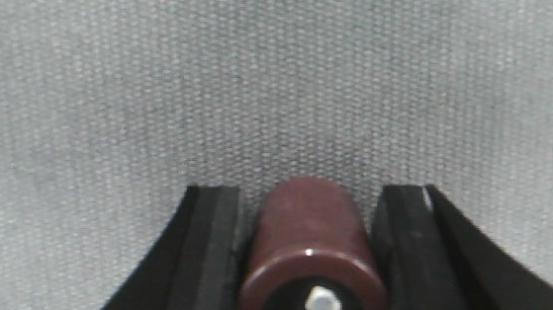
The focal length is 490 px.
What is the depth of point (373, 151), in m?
0.14
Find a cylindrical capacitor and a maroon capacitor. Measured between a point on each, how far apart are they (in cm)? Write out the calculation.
Cylindrical capacitor: at (314, 289), depth ≈ 9.0 cm
Maroon capacitor: at (309, 235), depth ≈ 9.4 cm
Offset in the image plane ≈ 0.9 cm
Depth offset = 9.4 - 9.0 = 0.4 cm
Straight-line distance = √(offset in the image plane² + depth offset²) = √(0.9² + 0.4²) = 1.0 cm
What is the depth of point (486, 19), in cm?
13.0
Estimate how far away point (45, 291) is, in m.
0.14
